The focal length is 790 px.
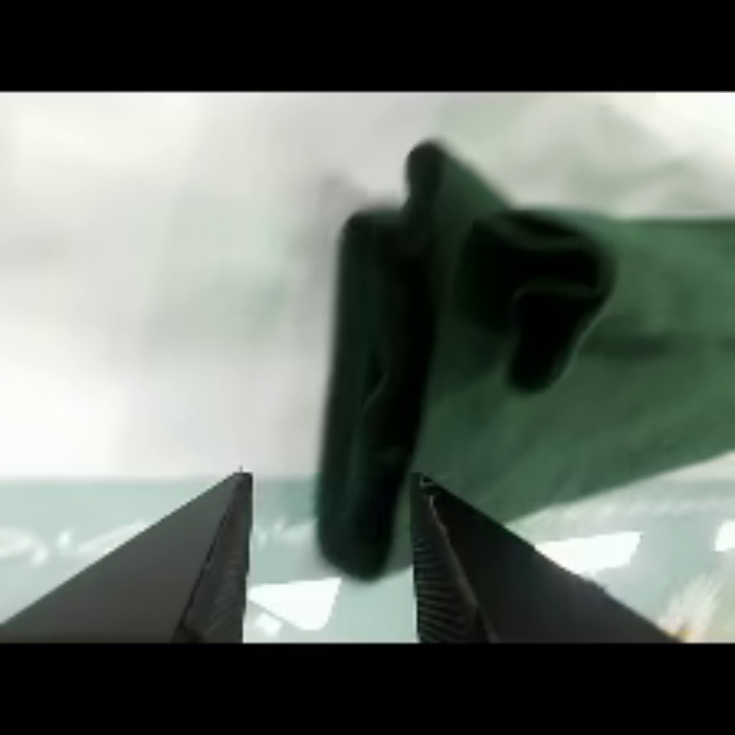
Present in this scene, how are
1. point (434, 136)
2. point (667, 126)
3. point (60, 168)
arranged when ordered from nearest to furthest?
point (60, 168)
point (434, 136)
point (667, 126)

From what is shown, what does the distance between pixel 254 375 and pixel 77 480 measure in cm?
5.4

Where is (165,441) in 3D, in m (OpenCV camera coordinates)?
(-0.046, 0.016, 0.205)

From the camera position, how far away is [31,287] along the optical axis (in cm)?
17.1

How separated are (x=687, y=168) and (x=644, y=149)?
39 millimetres

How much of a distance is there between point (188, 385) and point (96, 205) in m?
0.052

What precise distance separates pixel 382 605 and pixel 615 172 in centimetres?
18.8

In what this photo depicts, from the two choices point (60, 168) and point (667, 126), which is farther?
point (667, 126)

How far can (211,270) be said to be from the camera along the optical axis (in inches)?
7.84

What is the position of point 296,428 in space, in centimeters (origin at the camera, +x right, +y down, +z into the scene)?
(-1.4, 1.4, 23.4)

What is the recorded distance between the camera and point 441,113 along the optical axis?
0.774ft

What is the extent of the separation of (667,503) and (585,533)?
0.274ft

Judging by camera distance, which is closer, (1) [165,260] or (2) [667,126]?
(1) [165,260]

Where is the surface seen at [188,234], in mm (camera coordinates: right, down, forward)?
(-37, -35, 192)

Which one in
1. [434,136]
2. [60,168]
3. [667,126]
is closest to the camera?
[60,168]

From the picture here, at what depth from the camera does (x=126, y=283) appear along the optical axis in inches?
7.28

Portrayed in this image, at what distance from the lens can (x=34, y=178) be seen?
0.165 meters

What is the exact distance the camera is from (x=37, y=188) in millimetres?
165

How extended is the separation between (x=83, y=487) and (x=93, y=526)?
12 millimetres

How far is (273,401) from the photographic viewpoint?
225 millimetres

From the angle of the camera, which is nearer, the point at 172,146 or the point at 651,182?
the point at 172,146

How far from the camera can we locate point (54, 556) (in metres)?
0.194

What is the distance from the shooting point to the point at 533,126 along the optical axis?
0.266 m
